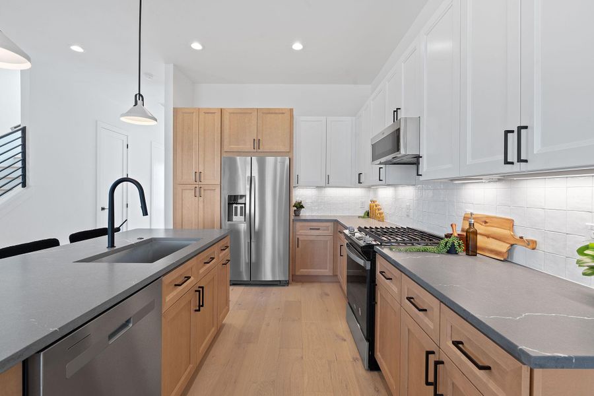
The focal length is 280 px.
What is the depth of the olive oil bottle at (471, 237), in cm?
166.4
